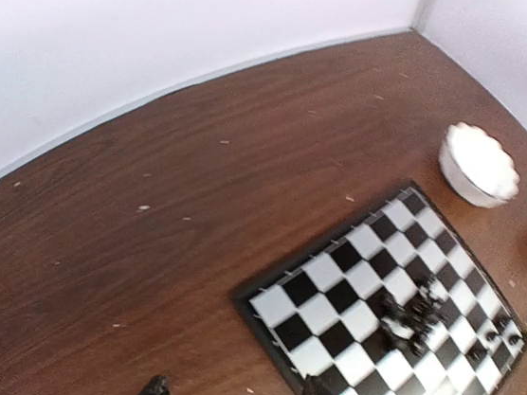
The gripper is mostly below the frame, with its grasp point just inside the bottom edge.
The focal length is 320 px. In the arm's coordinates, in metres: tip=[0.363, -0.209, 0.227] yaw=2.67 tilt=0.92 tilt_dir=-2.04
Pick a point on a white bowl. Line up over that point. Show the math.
White bowl: at (463, 186)
Spot straight below the gripper: (236, 387)
Offset right in the picture: about 0.313 m
Offset up in the picture: about 0.225 m
Picture right, in the arm's axes = (cos(yaw), sin(yaw)) = (cos(2.67), sin(2.67)) = (-0.891, 0.454)
Picture up, in the arm's axes = (-sin(yaw), cos(yaw)) = (-0.454, -0.891)
Move = offset right * picture right + offset up * picture up = 0.313 * (-0.891, 0.454) + 0.225 * (-0.454, -0.891) = (-0.381, -0.058) m
New position = tip + move = (0.363, -0.209) + (-0.381, -0.058) = (-0.018, -0.267) m
Distance to move = sqrt((-0.381)^2 + (-0.058)^2) = 0.385 m
Lined up before moving (within 0.02 m)? 0.385 >= 0.02, so no
